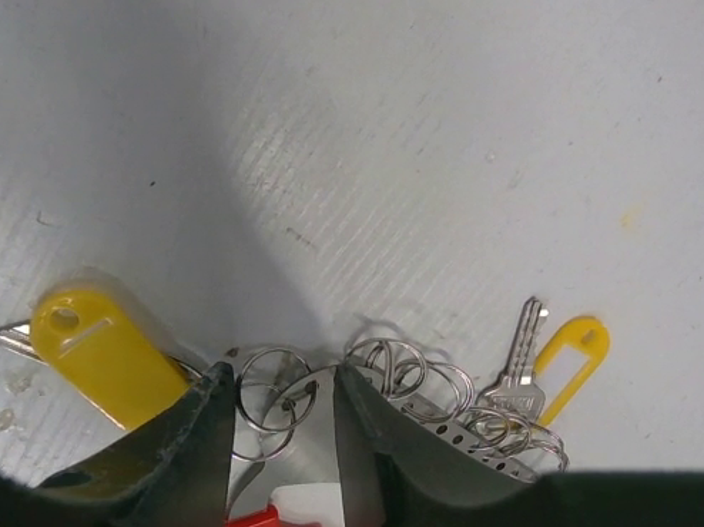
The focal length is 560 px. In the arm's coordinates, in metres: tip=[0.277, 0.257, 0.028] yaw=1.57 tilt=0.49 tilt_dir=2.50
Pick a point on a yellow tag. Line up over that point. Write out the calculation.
Yellow tag: at (83, 334)
Going straight down, the gripper lands at: (275, 357)
Offset right in the image ≈ -0.048 m
Offset up in the image ≈ 0.019 m
Image right, in the arm's axes = (cos(yaw), sin(yaw)) = (cos(1.57), sin(1.57)) = (0.001, 1.000)
Image up, in the arm's axes = (-sin(yaw), cos(yaw)) = (-1.000, 0.001)
Move = offset right × image right + offset up × image up = -0.048 × (0.001, 1.000) + 0.019 × (-1.000, 0.001) = (-0.019, -0.048) m
Target = tip + move = (0.277, 0.257) + (-0.019, -0.048) = (0.258, 0.209) m
Length of the move = √((-0.019)² + (-0.048)²) = 0.052 m
Lined up to begin with (within 0.02 m)? 0.052 ≥ 0.02, so no
